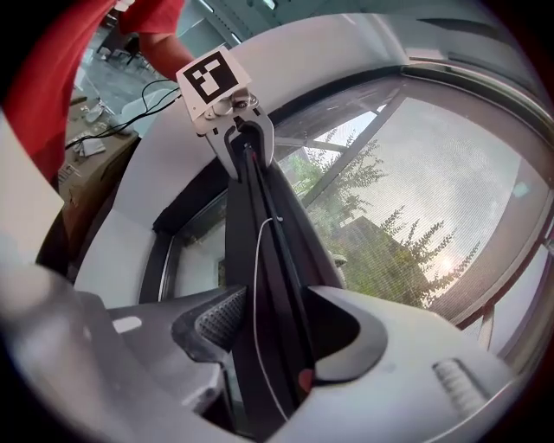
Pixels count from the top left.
Is the surface at (341, 144) or is the surface at (210, 138) the farther one from the camera?
The surface at (341, 144).
How far away from the viewer does the surface at (361, 265) sit? Measure in mm.
374 mm.
Given 600 mm, is the surface at (388, 263) nearer the camera than that? (Y/N)
Y.
